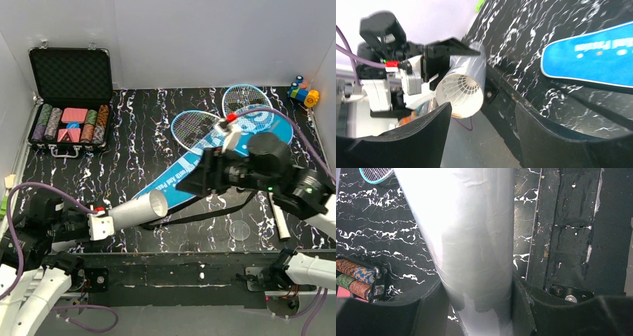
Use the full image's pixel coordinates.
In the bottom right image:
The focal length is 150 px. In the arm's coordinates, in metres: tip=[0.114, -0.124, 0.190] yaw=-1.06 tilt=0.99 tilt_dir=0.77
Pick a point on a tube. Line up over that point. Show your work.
Tube: pixel (465, 238)
Spot straight below the gripper: (511, 266)
Offset right in the image ≈ 0.022 m (as if seen from straight overhead; perspective puts the point's pixel left of the landing spot)
Offset up in the image ≈ 0.021 m
Image right, in the arm's axes = (cos(yaw), sin(yaw)) = (cos(-1.06), sin(-1.06)) = (0.489, -0.872)
Image up, in the arm's axes = (-sin(yaw), cos(yaw)) = (0.872, 0.489)
Move = offset right × image right + offset up × image up = 0.022 × (0.489, -0.872) + 0.021 × (0.872, 0.489) = (0.029, -0.009) m
New position = tip + move = (0.114, -0.124) + (0.029, -0.009) = (0.143, -0.133) m
Distance to move = √(0.029² + (-0.009)²) = 0.030 m
Lined up to begin with (within 0.02 m)? 0.030 ≥ 0.02, so no
